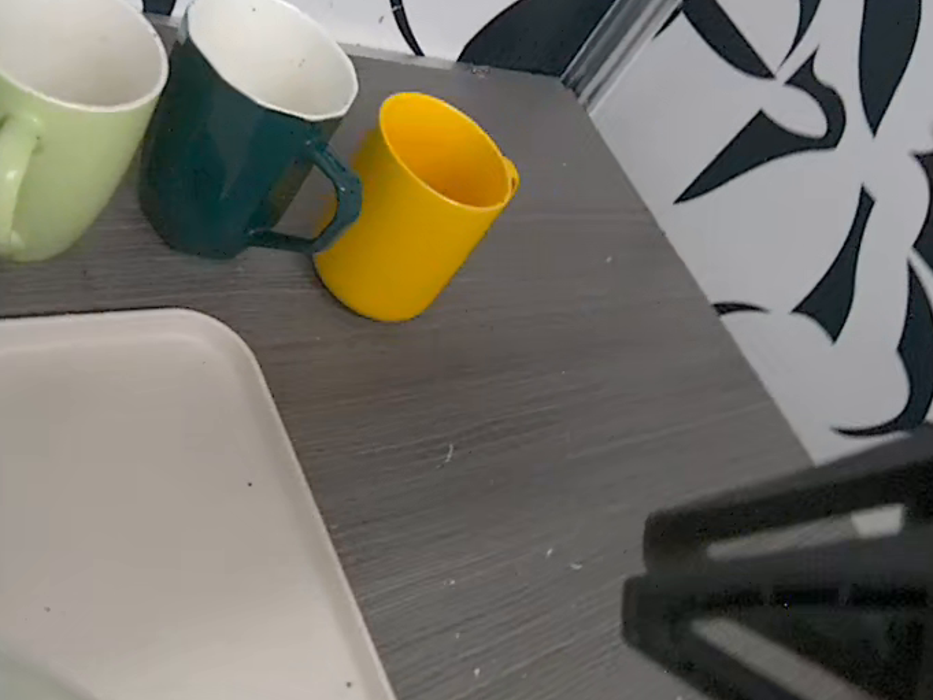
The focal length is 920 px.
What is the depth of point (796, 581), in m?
0.18
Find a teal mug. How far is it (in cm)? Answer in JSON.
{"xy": [240, 104], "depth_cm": 40.3}
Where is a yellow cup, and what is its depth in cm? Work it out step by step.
Location: (395, 258)
Edges: (339, 299), (470, 120)
Apparent size = √((470 - 339)² + (299 - 120)²) = 222 px
Real size ≈ 11.9 cm
Distance from the camera = focal length · real size / apparent size = 920 · 11.9 / 222 = 49.3 cm
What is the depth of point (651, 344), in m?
0.69
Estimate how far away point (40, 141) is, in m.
0.36
